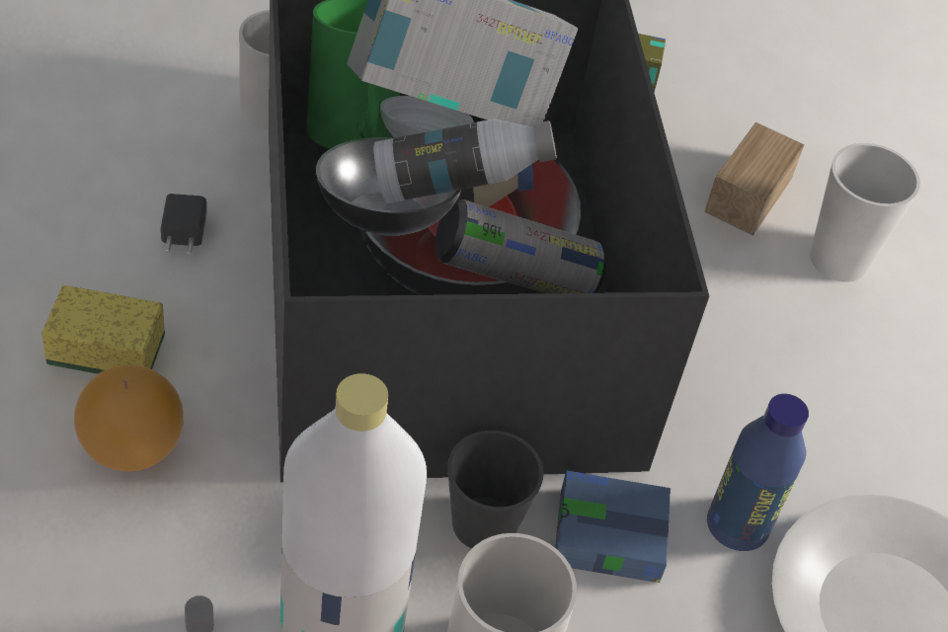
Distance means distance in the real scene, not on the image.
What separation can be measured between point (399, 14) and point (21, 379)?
0.426 m

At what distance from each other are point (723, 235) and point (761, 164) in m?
0.076

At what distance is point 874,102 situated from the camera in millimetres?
1591

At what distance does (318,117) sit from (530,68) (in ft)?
0.666

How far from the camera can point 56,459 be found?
1201mm

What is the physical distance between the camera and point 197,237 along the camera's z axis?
1349 millimetres

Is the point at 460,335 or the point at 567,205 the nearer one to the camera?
the point at 460,335

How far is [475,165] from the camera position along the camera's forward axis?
3.838 feet

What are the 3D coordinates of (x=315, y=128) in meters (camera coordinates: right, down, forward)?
(-0.137, -0.162, 1.329)

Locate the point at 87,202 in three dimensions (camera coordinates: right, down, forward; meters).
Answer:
(-0.348, -0.102, 1.380)

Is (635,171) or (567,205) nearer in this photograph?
(635,171)

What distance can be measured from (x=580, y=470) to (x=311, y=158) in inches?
16.33

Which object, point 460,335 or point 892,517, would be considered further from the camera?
point 892,517

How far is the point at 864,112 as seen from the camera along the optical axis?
1.579 m

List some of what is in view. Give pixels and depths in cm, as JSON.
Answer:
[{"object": "bottle", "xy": [351, 516], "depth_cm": 91.3}, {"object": "charger", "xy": [183, 220], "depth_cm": 134.6}]

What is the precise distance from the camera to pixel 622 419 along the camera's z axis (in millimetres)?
1194

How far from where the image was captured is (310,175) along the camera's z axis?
1429mm

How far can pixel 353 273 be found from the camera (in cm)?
135.7
